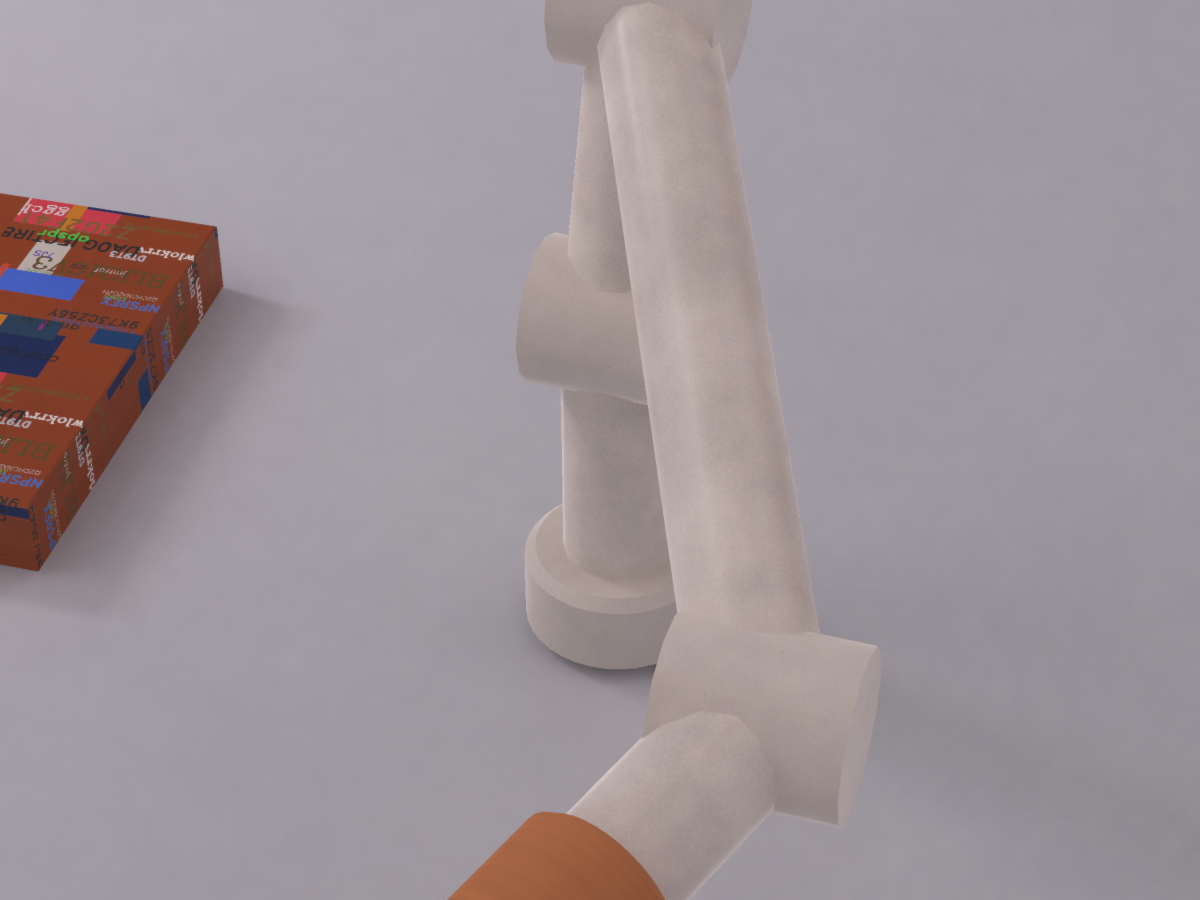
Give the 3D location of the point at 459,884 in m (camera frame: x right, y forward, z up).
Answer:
(-0.047, 0.927, -0.146)

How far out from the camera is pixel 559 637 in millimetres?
1003

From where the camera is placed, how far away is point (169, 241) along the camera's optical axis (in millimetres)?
1167

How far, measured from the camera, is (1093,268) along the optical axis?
3.960 feet

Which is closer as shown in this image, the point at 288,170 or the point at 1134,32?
the point at 288,170

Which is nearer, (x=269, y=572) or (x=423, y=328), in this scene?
(x=269, y=572)

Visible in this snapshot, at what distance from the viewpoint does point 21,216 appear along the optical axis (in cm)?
118.2

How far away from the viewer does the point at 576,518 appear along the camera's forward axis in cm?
98.6

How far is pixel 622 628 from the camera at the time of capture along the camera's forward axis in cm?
99.0

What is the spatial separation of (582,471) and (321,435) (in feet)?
0.599

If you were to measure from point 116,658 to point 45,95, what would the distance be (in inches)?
15.92

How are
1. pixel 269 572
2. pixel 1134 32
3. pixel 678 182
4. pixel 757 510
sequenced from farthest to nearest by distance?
pixel 1134 32, pixel 269 572, pixel 678 182, pixel 757 510

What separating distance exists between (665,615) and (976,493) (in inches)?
6.39

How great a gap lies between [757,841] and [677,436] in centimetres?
19.2

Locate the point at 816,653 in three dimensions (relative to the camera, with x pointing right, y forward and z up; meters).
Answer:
(0.060, 0.767, -0.057)

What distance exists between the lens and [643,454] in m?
0.961

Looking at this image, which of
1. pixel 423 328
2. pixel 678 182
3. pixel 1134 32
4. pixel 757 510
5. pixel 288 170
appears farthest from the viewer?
pixel 1134 32

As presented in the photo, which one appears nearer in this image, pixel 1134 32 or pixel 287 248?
pixel 287 248

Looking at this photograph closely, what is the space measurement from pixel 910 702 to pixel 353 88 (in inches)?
19.02

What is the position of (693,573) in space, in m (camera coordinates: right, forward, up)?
(0.027, 0.791, -0.035)

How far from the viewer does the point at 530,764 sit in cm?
97.1

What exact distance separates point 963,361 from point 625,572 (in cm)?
23.1

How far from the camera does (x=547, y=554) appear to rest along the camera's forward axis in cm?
100.5
